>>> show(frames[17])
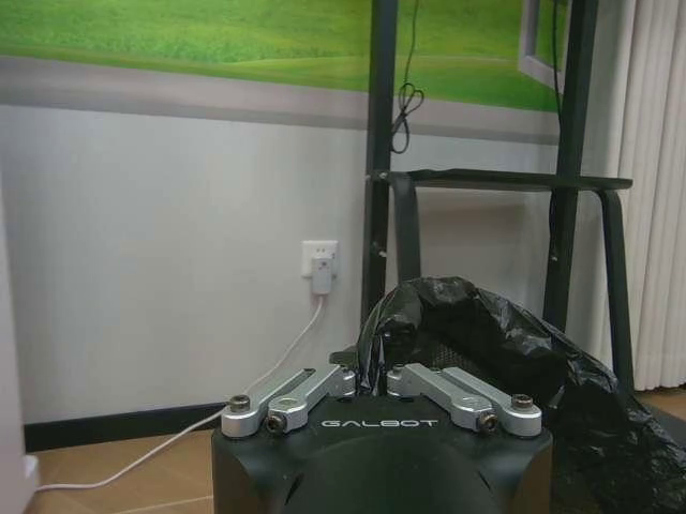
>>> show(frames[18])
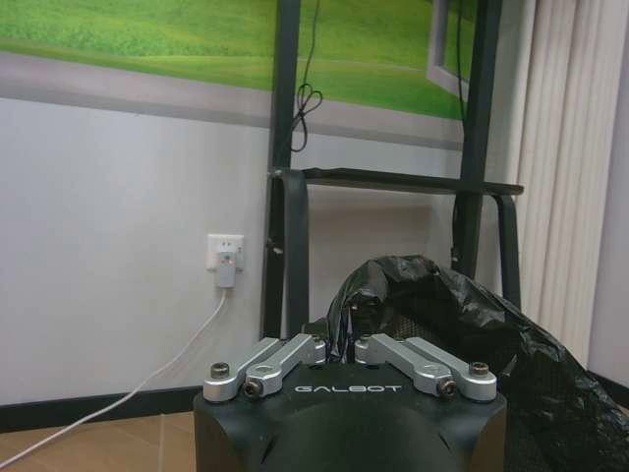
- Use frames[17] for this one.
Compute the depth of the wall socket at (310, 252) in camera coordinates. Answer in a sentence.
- In camera coordinates, the wall socket at (310, 252) has a depth of 970 mm.
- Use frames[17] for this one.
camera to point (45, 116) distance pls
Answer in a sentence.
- As far as I can tell, point (45, 116) is 782 mm from the camera.
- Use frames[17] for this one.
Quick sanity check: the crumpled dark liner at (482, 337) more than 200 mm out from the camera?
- Yes
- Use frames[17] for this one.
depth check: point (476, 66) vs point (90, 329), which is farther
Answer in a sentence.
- Given point (476, 66) and point (90, 329), the farther one from the lens is point (476, 66).
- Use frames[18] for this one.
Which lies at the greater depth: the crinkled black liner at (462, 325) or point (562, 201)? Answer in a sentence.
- In terms of distance to the camera, between the crinkled black liner at (462, 325) and point (562, 201) the larger belongs to point (562, 201).
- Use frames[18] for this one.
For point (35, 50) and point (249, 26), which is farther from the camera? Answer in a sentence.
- Measured from the camera, the farther of point (35, 50) and point (249, 26) is point (249, 26).
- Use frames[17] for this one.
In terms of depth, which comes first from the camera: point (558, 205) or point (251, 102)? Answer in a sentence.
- Of point (558, 205) and point (251, 102), nearest the camera position is point (251, 102).
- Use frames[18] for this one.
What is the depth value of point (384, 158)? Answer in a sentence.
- Point (384, 158) lies at roughly 1024 mm from the camera.
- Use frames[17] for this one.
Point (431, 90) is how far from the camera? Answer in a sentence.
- The distance from the camera to point (431, 90) is 1005 mm.
